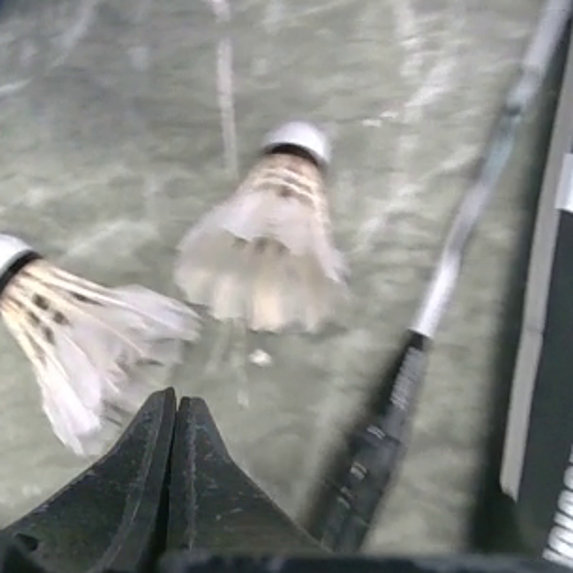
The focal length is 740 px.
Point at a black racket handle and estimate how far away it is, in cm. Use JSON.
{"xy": [348, 506], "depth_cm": 28.8}
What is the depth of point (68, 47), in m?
0.30
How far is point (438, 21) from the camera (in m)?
0.35
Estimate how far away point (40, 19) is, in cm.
29.8
